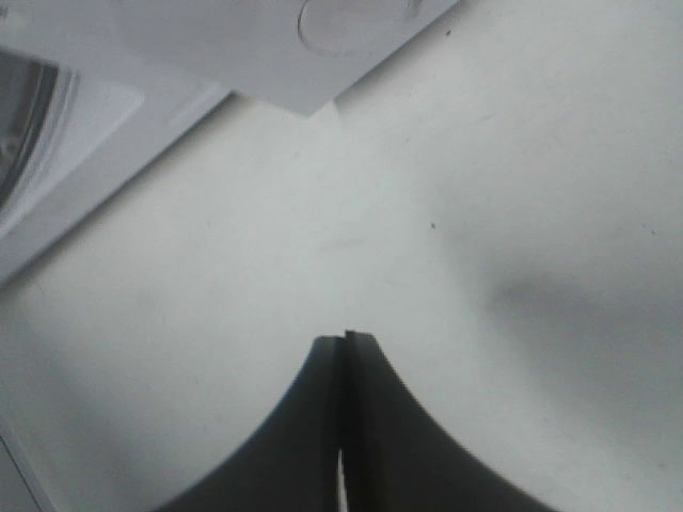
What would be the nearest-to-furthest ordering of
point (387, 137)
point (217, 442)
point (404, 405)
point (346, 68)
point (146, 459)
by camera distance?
point (404, 405), point (346, 68), point (387, 137), point (217, 442), point (146, 459)

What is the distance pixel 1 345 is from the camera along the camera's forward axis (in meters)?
0.378

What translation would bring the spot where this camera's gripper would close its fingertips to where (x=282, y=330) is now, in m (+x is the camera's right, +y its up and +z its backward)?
(-0.025, -0.008, -0.104)

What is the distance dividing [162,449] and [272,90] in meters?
0.187

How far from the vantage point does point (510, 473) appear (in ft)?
0.547

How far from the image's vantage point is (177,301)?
263mm

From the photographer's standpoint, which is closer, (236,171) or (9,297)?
(236,171)

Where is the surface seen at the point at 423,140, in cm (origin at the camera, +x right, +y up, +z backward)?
(2.9, 3.5, -19.3)

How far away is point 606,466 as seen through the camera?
0.499 feet

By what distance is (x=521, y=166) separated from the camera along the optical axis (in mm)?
172

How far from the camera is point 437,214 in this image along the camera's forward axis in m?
0.187

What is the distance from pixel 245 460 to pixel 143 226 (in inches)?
9.22

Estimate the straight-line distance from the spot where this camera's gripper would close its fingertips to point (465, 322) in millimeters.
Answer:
71

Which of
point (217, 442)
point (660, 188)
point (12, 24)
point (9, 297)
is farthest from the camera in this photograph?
point (9, 297)

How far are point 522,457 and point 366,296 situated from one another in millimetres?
74

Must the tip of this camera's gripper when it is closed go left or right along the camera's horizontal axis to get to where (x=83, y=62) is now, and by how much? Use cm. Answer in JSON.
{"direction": "left", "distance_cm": 6.5}

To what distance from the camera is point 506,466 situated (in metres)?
0.168

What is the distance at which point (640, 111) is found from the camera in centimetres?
15.3

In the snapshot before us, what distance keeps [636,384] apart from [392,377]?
9.2 centimetres

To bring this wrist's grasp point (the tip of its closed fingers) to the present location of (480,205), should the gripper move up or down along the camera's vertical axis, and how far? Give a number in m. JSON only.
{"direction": "up", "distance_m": 0.041}

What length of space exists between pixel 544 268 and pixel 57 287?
0.963 feet

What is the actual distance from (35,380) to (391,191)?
11.21 inches

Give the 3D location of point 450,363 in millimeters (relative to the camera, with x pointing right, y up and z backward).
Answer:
(37, -43, -181)

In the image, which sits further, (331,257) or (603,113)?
(331,257)

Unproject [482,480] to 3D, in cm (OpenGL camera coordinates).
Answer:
(1.7, -3.0, -6.5)

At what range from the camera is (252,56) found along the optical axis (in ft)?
0.505

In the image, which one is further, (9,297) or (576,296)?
(9,297)
